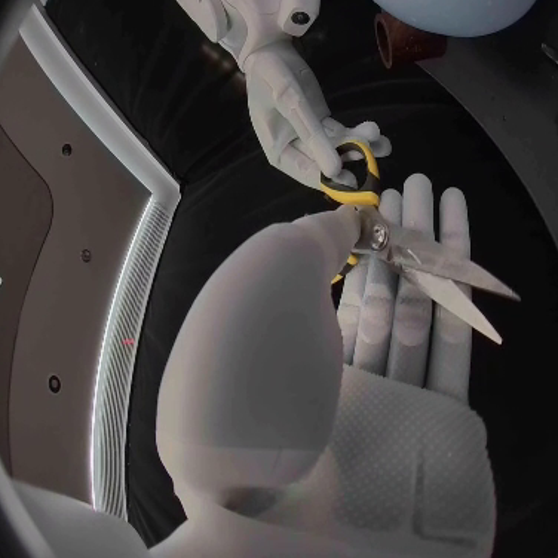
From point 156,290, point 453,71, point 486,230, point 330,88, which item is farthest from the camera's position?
point 156,290

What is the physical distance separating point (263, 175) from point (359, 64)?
70.6cm

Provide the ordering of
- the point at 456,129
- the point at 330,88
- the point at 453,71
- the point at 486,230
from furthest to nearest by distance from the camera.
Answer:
the point at 330,88, the point at 456,129, the point at 486,230, the point at 453,71

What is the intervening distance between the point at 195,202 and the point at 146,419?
111.2 cm

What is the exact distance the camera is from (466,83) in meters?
0.15

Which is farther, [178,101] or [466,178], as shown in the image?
[178,101]

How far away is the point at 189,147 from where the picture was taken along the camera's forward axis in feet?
4.29

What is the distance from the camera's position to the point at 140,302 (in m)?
1.22

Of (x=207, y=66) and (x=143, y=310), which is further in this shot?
(x=143, y=310)

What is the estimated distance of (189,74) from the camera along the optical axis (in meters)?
0.91

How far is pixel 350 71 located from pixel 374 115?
334mm

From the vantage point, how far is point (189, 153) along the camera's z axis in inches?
52.97

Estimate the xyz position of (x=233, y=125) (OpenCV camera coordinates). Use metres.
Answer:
(-0.319, -0.788, 1.155)

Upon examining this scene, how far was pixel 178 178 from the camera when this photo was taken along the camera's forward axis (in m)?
1.53

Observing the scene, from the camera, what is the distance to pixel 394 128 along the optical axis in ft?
1.97

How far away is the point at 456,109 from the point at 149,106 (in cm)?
176.3

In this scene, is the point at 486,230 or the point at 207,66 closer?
the point at 486,230

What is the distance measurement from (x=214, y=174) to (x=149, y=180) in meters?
0.56

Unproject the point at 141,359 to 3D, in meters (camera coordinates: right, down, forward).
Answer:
(-0.865, 0.401, 1.082)

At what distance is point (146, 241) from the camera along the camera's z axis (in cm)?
129.9

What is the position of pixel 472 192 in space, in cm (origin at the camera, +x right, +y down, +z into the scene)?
(55.2, -20.2, 38.0)

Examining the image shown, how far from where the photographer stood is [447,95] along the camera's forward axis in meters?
0.50

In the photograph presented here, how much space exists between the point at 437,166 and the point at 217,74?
1.19m
